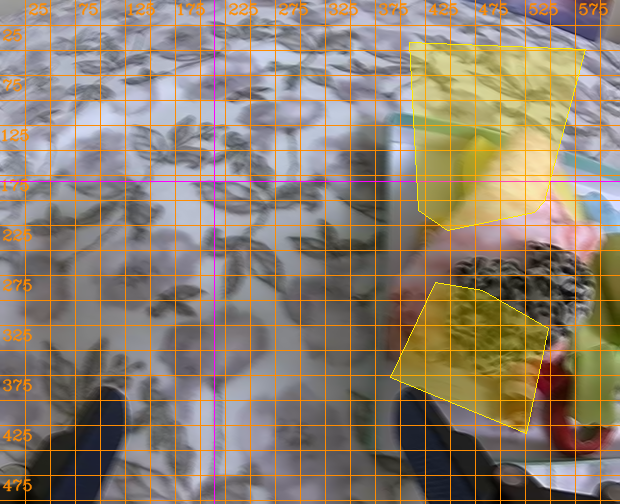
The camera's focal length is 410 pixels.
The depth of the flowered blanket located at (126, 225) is 26.9 cm.
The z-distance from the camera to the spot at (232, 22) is 40.1 cm.
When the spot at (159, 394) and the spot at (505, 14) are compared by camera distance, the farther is the spot at (505, 14).
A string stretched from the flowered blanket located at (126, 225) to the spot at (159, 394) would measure 12.4 cm.
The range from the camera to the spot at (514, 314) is 16.6 cm.
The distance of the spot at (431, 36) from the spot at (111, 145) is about 33.9 cm.
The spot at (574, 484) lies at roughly 19.1 cm from the camera.
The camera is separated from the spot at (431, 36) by 38.2 cm.
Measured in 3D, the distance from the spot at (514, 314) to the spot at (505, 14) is 48.9 cm.
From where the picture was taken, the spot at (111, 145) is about 30.7 cm away.
